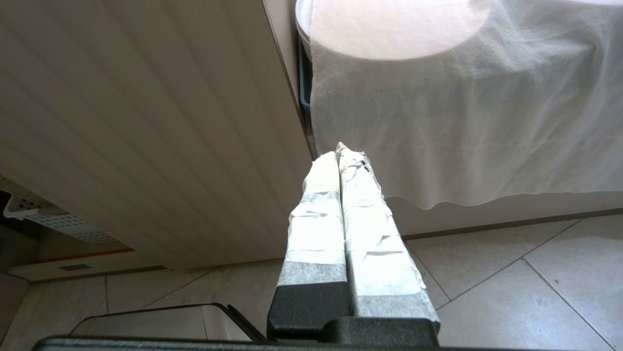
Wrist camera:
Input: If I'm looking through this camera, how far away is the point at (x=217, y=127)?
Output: Maybe 350 mm.
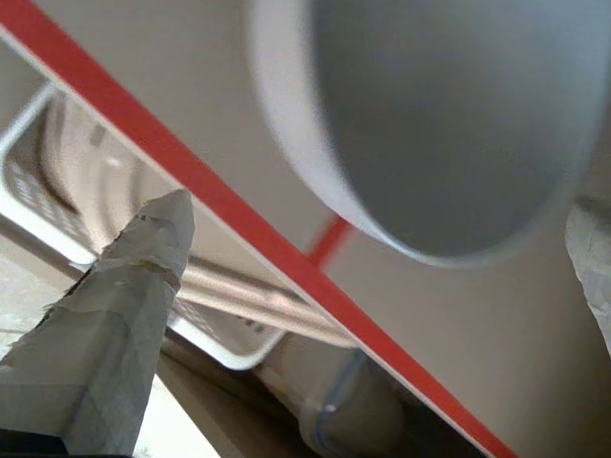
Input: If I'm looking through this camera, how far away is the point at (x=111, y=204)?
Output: Maybe 242 mm.
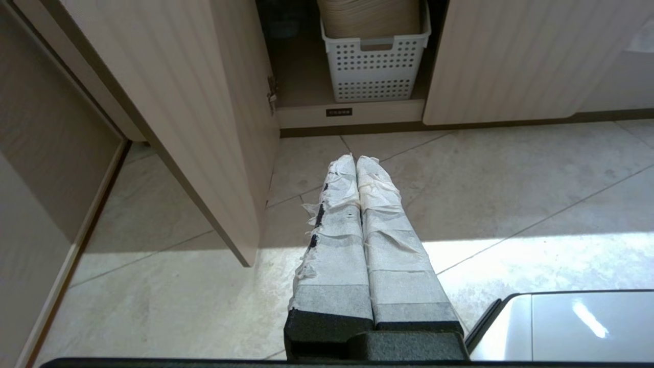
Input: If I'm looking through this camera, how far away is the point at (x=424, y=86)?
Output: Maybe 901 mm.
